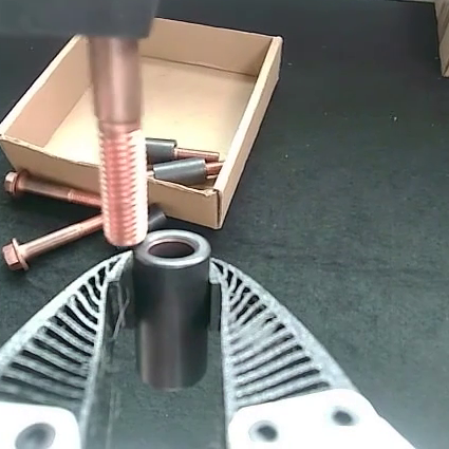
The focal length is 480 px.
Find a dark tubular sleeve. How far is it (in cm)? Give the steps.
Pixel: (171, 323)
Edges: (171, 229), (171, 389)
Apparent size = 389 - 229 = 160 px
True size ~ 4.2 cm
Distance from the camera = focal length * true size / apparent size = 480 * 4.2 / 160 = 12.6 cm
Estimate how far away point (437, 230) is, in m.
0.313
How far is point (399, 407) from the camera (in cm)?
24.8
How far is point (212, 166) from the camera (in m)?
0.351
